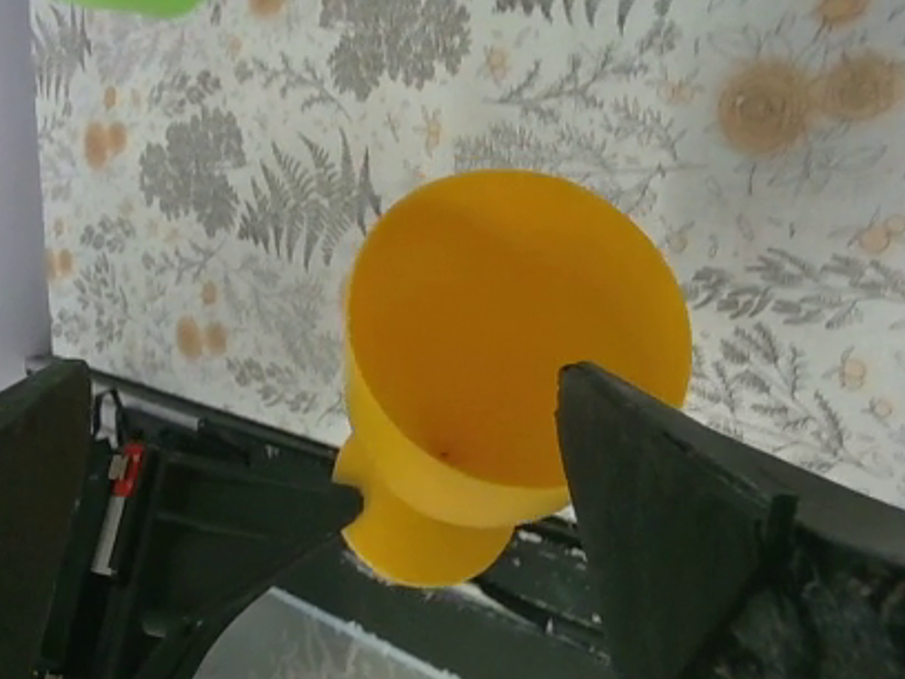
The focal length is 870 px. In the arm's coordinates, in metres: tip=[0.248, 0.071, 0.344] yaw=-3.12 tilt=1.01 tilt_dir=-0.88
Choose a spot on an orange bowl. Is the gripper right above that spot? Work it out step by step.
Orange bowl: at (520, 305)
Going straight down, the gripper lands at: (613, 289)
Offset right in the image ≈ -0.021 m
Offset up in the image ≈ -0.006 m
Image right, in the arm's axes = (cos(yaw), sin(yaw)) = (cos(-3.12), sin(-3.12)) = (-1.000, -0.022)
Image up, in the arm's axes = (-sin(yaw), cos(yaw)) = (0.022, -1.000)
Move = offset right · image right + offset up · image up = -0.021 · (-1.000, -0.022) + (-0.006) · (0.022, -1.000) = (0.021, 0.006) m
New position = tip + move = (0.248, 0.071) + (0.021, 0.006) = (0.269, 0.077) m
Length of the move = √(0.021² + 0.006²) = 0.022 m
Lined up (within 0.02 m)? 0.022 ≥ 0.02, so no
